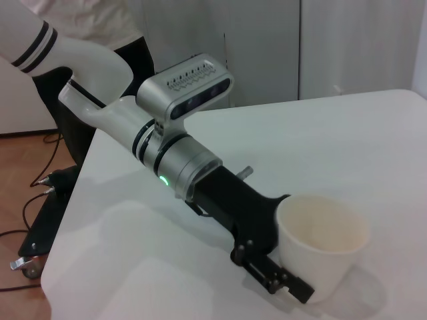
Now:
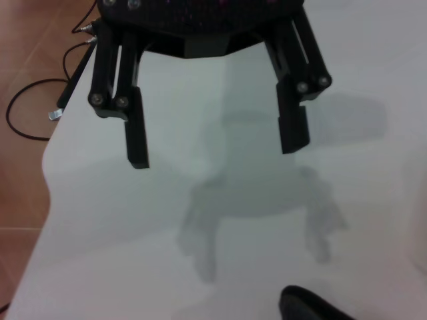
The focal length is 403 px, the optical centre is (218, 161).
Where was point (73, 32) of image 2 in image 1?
[31, 186]
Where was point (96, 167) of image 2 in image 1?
[81, 277]
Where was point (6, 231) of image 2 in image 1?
out of view
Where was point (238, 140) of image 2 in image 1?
[183, 243]
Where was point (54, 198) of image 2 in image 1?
[52, 303]
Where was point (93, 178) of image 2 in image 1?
[79, 285]
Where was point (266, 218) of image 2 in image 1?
[206, 292]
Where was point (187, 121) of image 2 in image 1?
[145, 236]
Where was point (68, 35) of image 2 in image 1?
[27, 189]
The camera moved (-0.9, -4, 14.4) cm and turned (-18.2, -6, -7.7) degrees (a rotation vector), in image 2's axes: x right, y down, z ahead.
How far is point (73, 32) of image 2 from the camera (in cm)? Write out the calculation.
In image 1: (31, 186)
Lens distortion: small
Without the rotation = (31, 186) rotated by (18.2, 6, 7.7) degrees = (81, 35)
Disparity in x = 81 - 73 = 8 px, too small to triangulate
Estimated depth ≈ 178.1 cm
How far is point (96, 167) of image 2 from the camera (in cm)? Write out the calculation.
In image 1: (81, 277)
Lens distortion: small
Without the rotation = (81, 277) rotated by (18.2, 6, 7.7) degrees = (125, 129)
Disparity in y = 129 - 167 = -38 px
Pixels from centre = 129 - 161 = -32 px
Depth = (focal length × move down - pixels from centre × move ahead) / disparity = (403 × (-4) - (-32) × 14.4) / (-38) = (-1612 - (-460.8)) / (-38) = -1151.2 / (-38) = 30.3 cm
